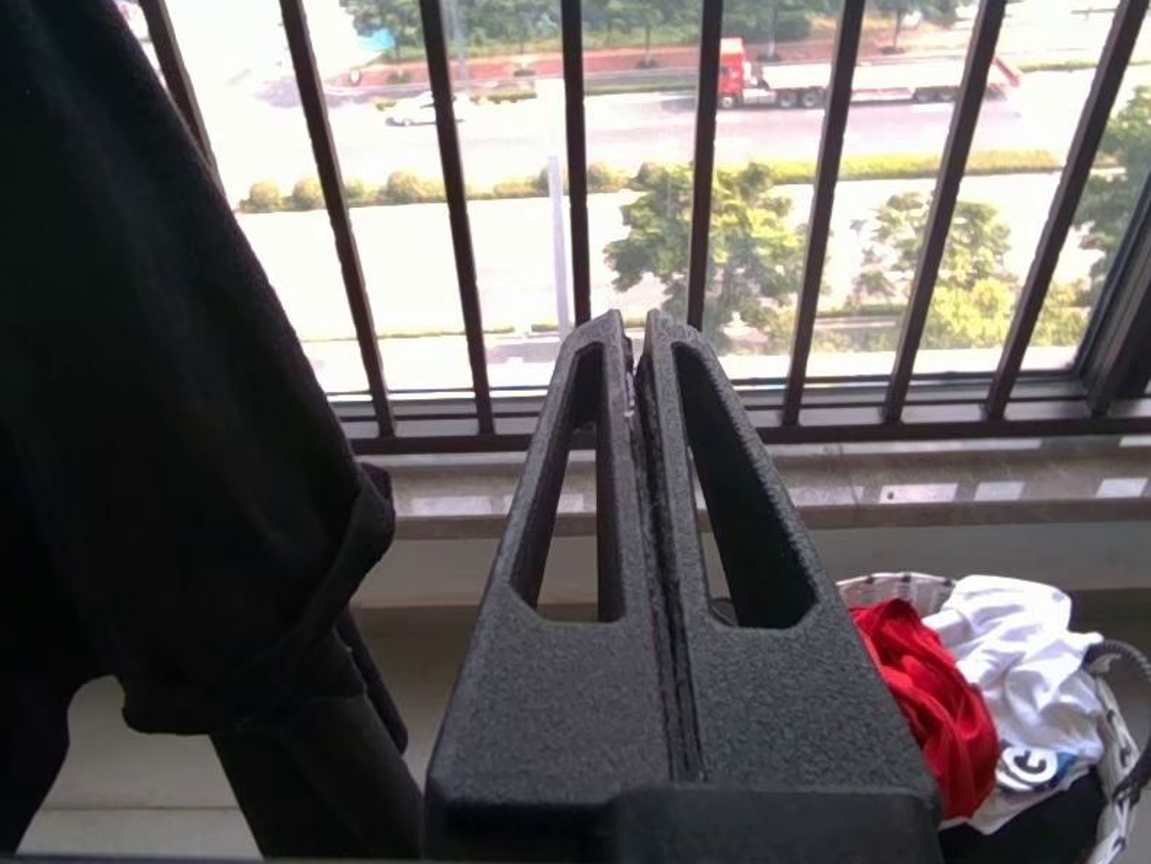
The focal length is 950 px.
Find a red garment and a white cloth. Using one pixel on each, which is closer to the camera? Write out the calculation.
Red garment: pixel (944, 706), depth ≈ 78.5 cm
White cloth: pixel (1002, 622), depth ≈ 90.9 cm
Depths: 78.5 < 90.9
Answer: red garment
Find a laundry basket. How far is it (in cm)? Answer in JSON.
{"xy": [1124, 767], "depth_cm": 81.7}
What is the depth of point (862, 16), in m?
0.843
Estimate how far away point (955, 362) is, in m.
1.159
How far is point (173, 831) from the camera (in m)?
1.168
